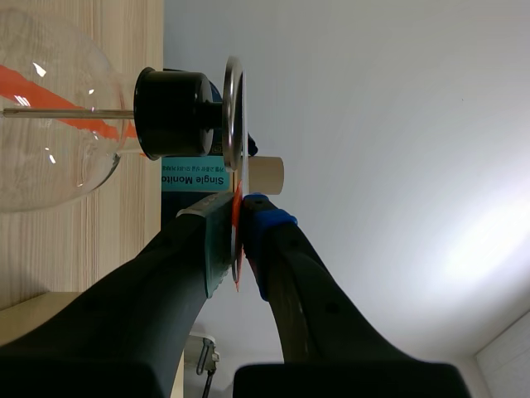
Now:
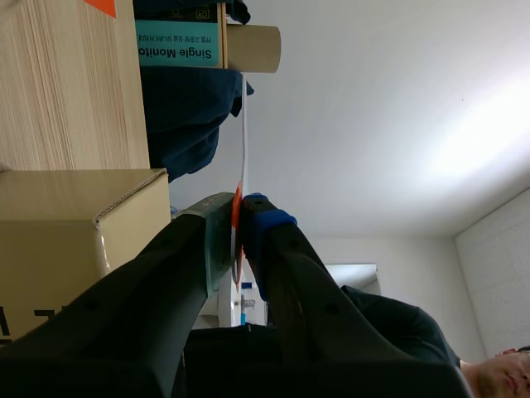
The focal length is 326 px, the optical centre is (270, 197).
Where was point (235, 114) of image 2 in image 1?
hidden
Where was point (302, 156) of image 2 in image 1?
hidden
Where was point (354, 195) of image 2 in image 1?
[362, 307]
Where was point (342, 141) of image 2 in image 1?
[345, 252]
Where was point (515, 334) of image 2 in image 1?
out of view
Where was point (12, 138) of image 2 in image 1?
[55, 263]
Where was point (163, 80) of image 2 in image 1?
[180, 202]
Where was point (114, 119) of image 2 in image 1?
[136, 240]
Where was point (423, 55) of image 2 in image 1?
[413, 175]
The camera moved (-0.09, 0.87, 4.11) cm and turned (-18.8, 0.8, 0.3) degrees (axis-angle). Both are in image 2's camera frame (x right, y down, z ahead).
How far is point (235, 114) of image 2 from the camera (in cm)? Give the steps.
In image 1: hidden, so can't triangulate
Estimated depth ≈ 70.4 cm
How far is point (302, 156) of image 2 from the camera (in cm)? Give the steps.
In image 1: hidden, so can't triangulate
Estimated depth ≈ 161.5 cm
